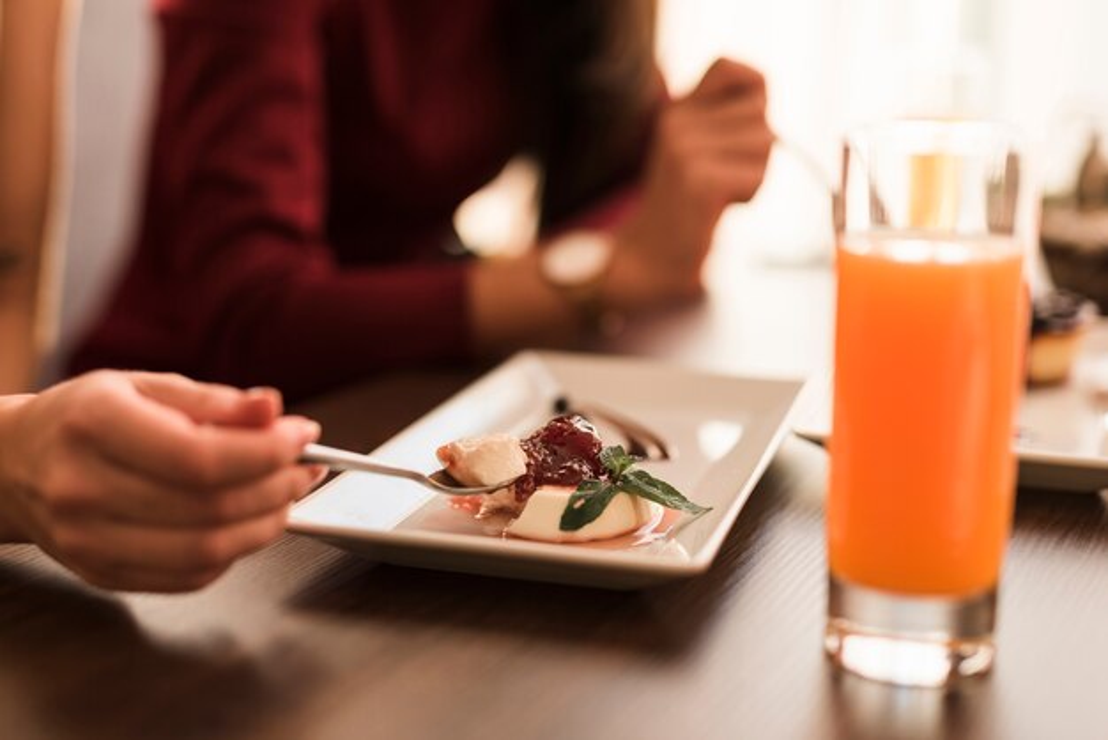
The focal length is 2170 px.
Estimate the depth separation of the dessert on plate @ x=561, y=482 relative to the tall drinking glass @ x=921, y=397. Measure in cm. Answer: 11 cm.
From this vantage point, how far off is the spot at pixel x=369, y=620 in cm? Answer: 64 cm.
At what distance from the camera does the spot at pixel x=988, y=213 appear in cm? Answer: 59 cm.
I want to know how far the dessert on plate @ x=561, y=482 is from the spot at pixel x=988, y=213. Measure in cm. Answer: 17 cm.
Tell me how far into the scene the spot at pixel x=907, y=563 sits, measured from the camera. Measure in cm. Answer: 59 cm.
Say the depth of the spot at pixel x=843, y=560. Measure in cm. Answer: 60 cm.
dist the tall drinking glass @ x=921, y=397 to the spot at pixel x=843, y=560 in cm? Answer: 5 cm.
